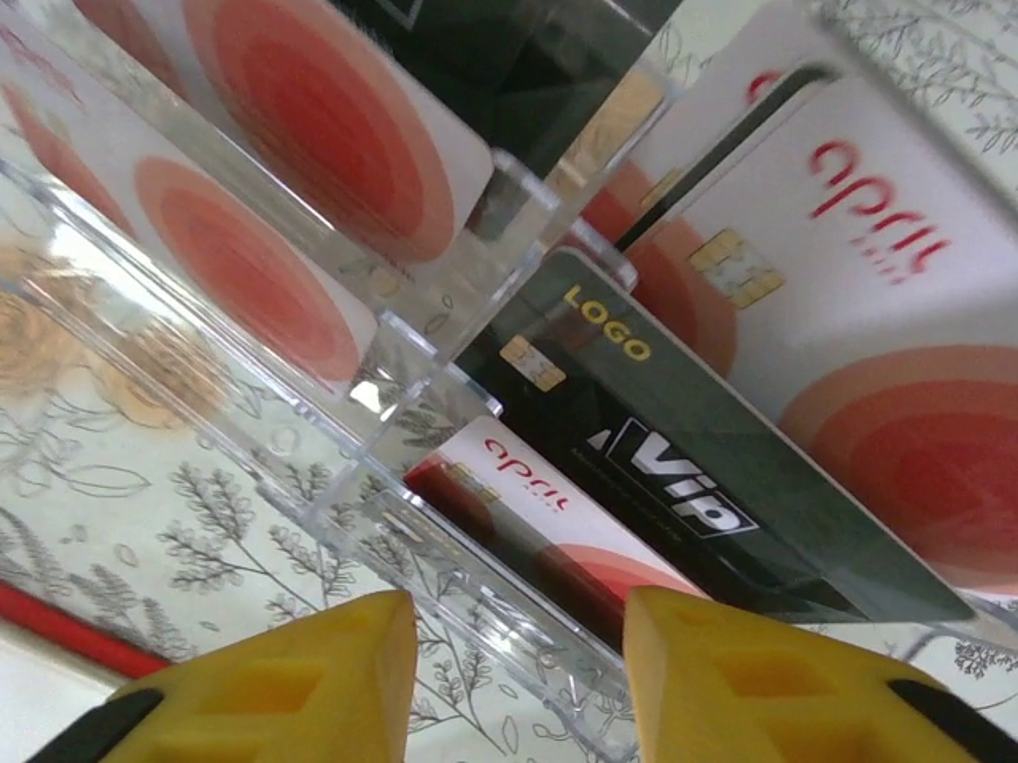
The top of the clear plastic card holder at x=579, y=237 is 0.09 meters above the table.
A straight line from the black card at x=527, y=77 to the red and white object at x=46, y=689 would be 0.20 meters long.
